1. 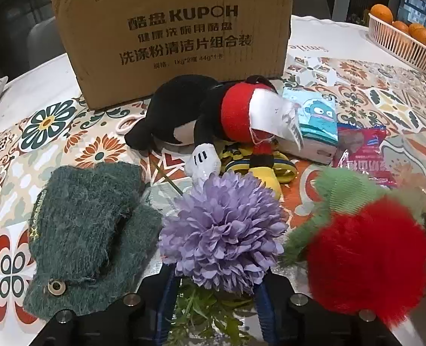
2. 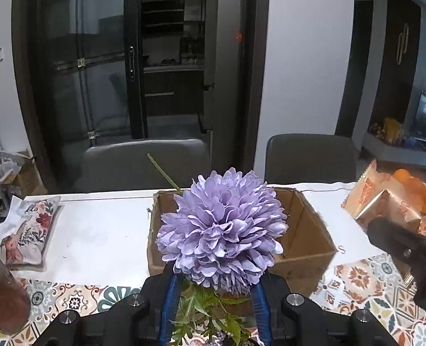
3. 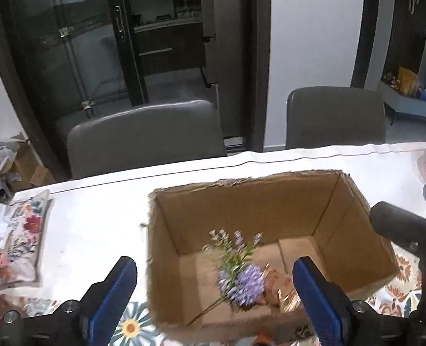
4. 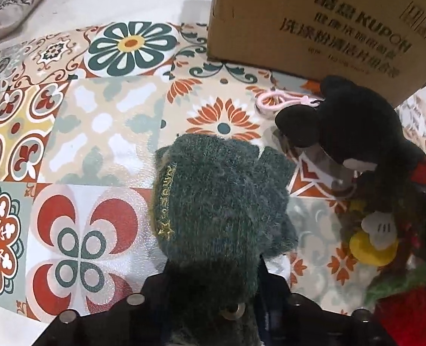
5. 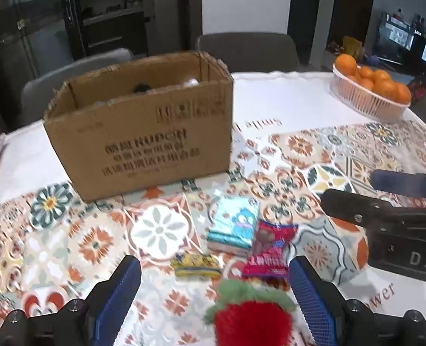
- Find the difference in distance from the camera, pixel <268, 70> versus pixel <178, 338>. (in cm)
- around 50.2 centimeters
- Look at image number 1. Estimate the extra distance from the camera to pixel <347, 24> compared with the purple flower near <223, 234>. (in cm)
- around 43.7 centimeters
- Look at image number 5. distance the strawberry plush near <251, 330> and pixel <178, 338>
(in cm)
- around 8.9 centimeters
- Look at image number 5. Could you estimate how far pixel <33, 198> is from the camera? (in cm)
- around 32.7 centimeters
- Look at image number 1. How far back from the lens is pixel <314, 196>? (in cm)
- around 15.9 centimeters
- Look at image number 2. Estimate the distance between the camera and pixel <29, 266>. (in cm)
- around 35.8 centimeters
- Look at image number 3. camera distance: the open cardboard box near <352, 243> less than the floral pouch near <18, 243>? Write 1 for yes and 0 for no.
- 1
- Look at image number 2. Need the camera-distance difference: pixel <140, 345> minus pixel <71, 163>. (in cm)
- around -145.9 centimeters
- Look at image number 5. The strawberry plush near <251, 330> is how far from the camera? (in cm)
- around 16.0 centimeters
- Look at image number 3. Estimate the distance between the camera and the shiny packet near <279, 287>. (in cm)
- around 25.9 centimeters
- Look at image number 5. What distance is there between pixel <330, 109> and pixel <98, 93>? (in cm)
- around 51.1 centimeters
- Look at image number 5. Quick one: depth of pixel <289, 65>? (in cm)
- around 71.8 centimeters
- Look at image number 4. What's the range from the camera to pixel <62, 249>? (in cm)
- around 12.3 centimeters
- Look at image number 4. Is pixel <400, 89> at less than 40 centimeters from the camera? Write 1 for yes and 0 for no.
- 1
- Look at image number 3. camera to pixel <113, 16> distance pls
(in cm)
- around 92.6 centimeters
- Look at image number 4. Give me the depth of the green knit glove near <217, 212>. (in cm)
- around 9.4 centimeters
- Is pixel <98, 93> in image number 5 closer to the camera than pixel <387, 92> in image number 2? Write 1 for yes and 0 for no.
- 1
